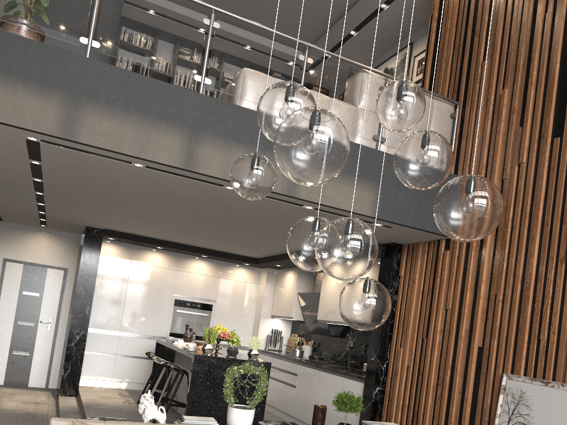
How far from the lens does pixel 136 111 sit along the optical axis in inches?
157

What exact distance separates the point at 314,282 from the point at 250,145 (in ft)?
14.5

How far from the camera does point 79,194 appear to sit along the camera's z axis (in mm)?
5623

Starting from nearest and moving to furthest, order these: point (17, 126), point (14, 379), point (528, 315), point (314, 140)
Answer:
point (314, 140) → point (17, 126) → point (528, 315) → point (14, 379)

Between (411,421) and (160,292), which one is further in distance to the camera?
(160,292)

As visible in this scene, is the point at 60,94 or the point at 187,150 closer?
the point at 60,94

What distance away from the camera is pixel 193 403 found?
5.35 m

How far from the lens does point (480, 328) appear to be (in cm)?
441

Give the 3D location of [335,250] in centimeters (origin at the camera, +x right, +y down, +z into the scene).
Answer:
(19, 14, 188)

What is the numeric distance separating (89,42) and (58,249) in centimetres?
583

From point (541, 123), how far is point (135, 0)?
10.9ft

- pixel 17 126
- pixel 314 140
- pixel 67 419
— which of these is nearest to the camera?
pixel 314 140

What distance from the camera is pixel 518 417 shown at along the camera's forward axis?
375cm

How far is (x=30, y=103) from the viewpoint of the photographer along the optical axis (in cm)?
371

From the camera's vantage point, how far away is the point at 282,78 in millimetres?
4605

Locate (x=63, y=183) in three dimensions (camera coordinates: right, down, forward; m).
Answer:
(-2.12, -0.27, 5.19)

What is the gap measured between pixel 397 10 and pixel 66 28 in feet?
14.9

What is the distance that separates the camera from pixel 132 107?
3.98 meters

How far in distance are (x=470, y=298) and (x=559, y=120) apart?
160 cm

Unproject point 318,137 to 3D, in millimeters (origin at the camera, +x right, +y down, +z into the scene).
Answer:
(102, -212, 1566)

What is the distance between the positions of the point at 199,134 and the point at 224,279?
5.12 m

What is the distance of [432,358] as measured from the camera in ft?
15.8

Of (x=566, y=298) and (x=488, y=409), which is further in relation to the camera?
(x=488, y=409)
